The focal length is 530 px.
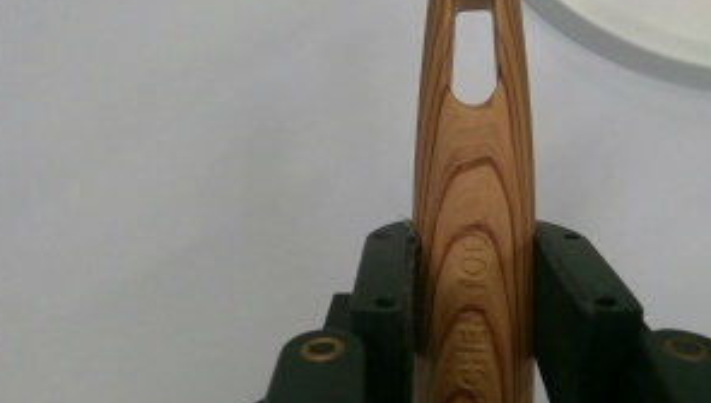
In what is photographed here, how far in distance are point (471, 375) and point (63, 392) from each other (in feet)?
0.458

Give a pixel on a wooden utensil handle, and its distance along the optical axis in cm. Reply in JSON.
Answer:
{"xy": [473, 189], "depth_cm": 9.2}

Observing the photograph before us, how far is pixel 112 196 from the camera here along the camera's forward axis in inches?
7.54

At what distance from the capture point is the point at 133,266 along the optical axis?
0.181m

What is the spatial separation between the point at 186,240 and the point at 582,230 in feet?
0.440

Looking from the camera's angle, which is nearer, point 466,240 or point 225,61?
point 466,240

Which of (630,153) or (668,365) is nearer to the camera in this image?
(668,365)

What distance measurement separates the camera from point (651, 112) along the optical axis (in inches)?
7.27

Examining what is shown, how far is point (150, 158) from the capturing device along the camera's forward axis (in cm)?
19.6

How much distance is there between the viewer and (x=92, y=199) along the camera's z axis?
19.2cm

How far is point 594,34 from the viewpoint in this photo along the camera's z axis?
192 millimetres

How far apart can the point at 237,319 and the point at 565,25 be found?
162 mm

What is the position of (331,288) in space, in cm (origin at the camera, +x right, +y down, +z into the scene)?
(-0.7, 2.9, 17.2)

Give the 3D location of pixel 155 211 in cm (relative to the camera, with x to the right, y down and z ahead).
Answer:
(-6.8, 0.4, 18.8)

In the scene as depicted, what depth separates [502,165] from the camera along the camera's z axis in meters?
0.092

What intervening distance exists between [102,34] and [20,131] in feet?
0.153

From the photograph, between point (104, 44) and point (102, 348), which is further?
point (104, 44)

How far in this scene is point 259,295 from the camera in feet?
0.570
